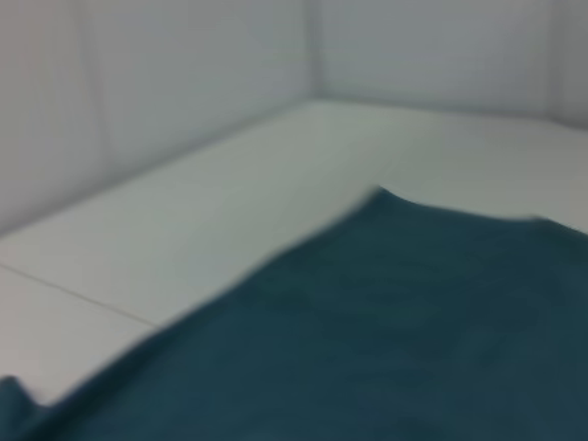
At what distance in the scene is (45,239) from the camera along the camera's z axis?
85.2 cm

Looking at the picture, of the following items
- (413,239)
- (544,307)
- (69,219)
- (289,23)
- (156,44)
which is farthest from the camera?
(289,23)

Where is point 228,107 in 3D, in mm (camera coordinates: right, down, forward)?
(-96, -165, 1173)

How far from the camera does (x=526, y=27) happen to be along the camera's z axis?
98.8 cm

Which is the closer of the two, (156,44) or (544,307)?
(544,307)

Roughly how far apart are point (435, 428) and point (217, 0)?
2.539 feet

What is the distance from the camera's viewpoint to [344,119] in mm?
1082

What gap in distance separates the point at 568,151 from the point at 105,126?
0.559 meters

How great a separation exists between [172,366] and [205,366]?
0.026 meters

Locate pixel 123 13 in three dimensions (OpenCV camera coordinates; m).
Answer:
(-0.213, -0.259, 1.003)

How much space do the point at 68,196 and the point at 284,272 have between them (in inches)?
16.03

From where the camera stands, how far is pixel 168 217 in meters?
0.860

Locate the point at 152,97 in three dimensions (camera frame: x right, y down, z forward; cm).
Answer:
(-18.8, -16.5, 106.7)

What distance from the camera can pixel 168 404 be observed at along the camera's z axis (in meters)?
0.557

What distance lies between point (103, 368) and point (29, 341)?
10.0cm

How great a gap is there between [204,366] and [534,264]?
0.924ft

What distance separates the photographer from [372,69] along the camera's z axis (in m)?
1.176

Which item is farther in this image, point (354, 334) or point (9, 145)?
point (9, 145)

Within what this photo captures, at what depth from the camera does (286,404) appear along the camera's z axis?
1.772 feet

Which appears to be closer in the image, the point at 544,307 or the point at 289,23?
the point at 544,307

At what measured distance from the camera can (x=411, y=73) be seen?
44.60 inches

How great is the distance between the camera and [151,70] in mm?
1055

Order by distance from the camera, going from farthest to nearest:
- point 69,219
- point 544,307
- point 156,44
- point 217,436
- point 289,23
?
point 289,23
point 156,44
point 69,219
point 544,307
point 217,436
